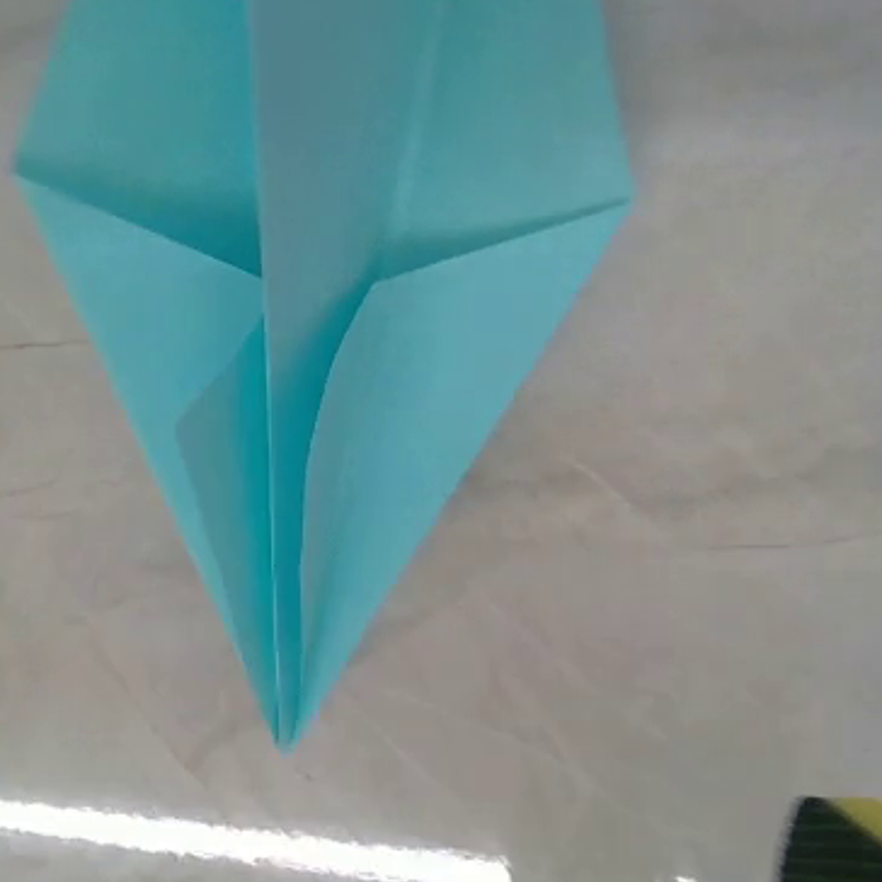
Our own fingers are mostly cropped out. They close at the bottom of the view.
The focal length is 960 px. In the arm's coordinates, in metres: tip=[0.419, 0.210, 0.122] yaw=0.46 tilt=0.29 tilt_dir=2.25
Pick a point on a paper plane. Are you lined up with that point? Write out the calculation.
Paper plane: at (313, 318)
Going straight down, the gripper lands at: (393, 573)
Gap right in the image ≈ -0.014 m
Gap up in the image ≈ 0.051 m
Image right, in the arm's axes = (cos(yaw), sin(yaw)) = (cos(0.46), sin(0.46)) = (0.896, 0.444)
Image up, in the arm's axes = (-sin(yaw), cos(yaw)) = (-0.444, 0.896)
Move = gap right × image right + gap up × image up = -0.014 × (0.896, 0.444) + 0.051 × (-0.444, 0.896) = (-0.035, 0.039) m
New position = tip + move = (0.419, 0.210) + (-0.035, 0.039) = (0.384, 0.249) m
Length of the move = √((-0.035)² + 0.039²) = 0.052 m
Lined up (within 0.02 m)? 0.052 ≥ 0.02, so no
